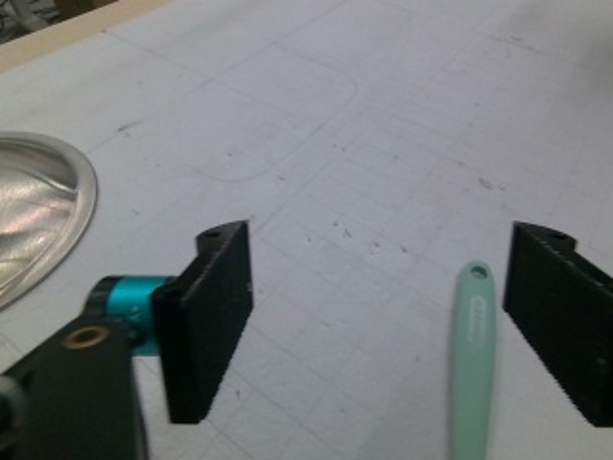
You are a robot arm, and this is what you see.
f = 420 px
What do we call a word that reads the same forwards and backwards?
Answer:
A palindrome
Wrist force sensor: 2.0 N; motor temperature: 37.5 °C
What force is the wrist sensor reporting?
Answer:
The wrist sensor is reporting a force of 2.0 N.
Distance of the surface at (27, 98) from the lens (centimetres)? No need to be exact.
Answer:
31
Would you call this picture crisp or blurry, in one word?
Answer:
Blurry
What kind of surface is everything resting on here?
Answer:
A scuffed white tabletop
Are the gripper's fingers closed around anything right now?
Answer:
No, the gripper's fingers are apart and not holding anything.
